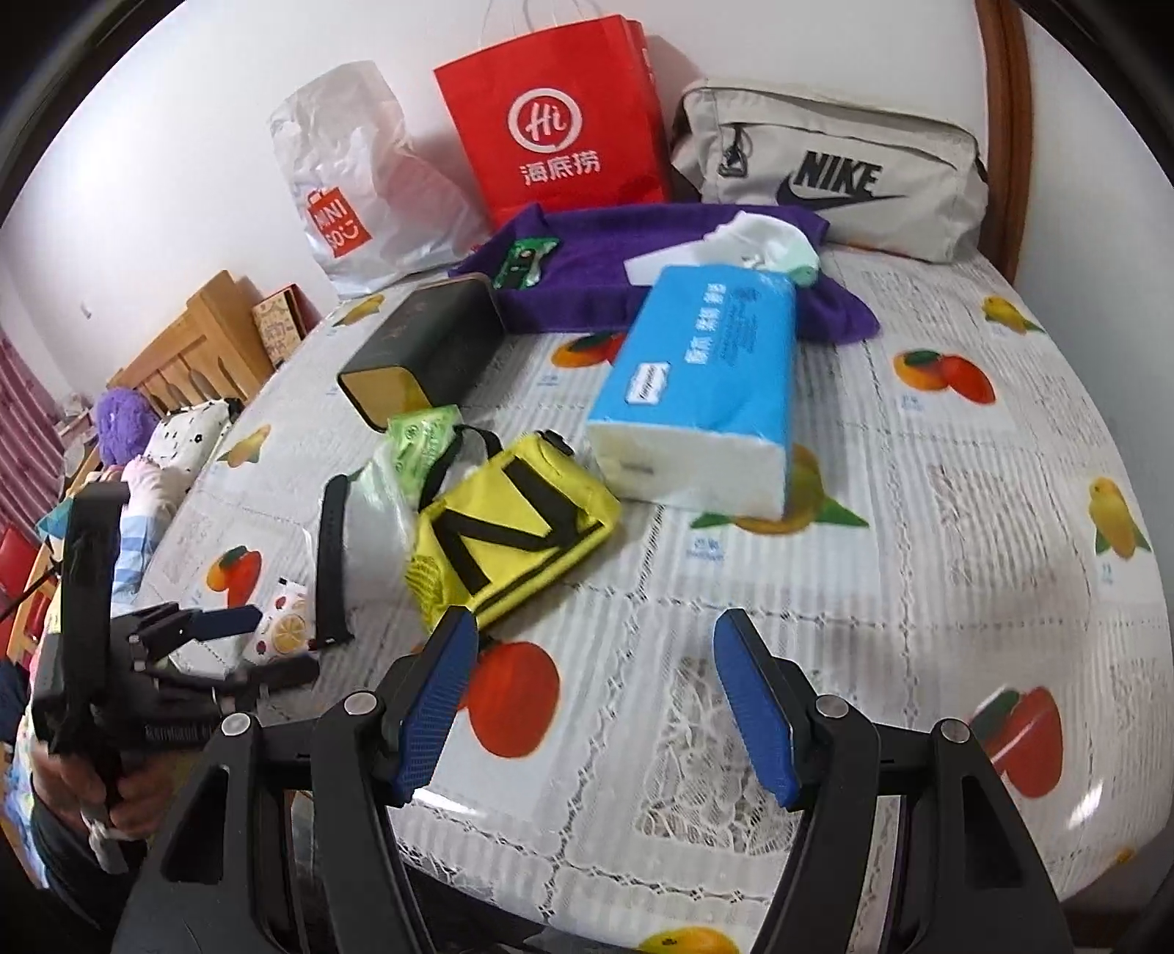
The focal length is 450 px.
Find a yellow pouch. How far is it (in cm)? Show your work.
Pixel: (513, 529)
Opposite edges: (405, 576), (571, 455)
Apparent span = √((571 − 405)² + (576 − 455)²) = 205 px
Actual span ≈ 10.0 cm
Depth = focal length × actual span / apparent span = 450 × 10.0 / 205 = 22.0 cm
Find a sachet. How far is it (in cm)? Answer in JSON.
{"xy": [282, 624], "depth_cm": 22.6}
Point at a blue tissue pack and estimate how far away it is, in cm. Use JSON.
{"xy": [704, 382], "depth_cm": 18.7}
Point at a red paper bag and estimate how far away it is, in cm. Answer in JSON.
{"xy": [557, 124], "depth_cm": 37.5}
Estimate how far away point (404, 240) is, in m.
0.461
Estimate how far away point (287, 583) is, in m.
0.247
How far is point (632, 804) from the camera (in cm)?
14.3
